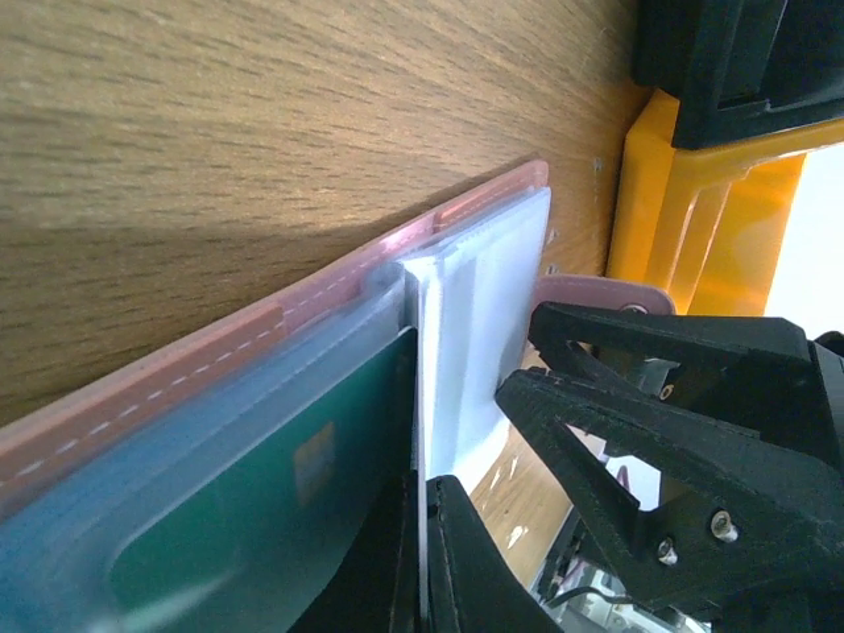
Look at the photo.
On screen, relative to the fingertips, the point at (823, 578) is lower.
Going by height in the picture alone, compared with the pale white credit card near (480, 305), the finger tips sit lower.
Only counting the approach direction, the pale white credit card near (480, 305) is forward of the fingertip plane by 35 millimetres.
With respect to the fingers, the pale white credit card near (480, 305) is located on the right.
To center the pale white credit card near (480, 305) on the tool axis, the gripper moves 13 millimetres right and 25 millimetres up.
